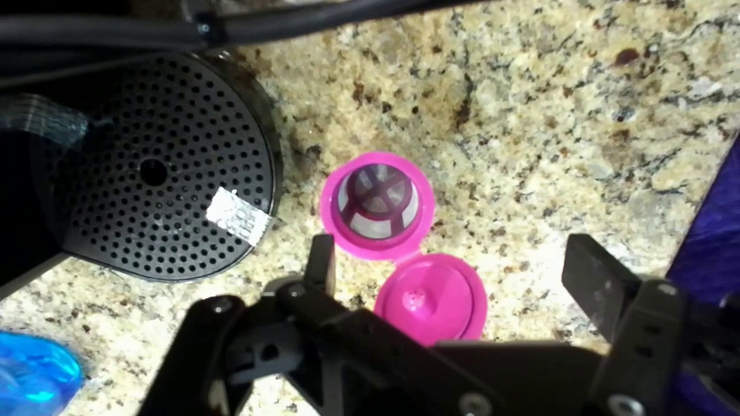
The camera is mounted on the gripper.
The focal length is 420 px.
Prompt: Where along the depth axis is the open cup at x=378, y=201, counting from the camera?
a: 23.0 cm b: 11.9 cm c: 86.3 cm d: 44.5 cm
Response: a

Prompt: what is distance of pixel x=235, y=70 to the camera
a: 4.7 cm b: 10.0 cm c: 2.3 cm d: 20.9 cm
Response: d

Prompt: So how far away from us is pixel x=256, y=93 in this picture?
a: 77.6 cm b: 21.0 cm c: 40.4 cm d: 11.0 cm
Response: b

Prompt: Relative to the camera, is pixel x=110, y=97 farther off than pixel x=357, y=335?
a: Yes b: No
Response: a

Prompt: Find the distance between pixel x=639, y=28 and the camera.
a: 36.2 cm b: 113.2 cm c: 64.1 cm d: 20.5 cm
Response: d

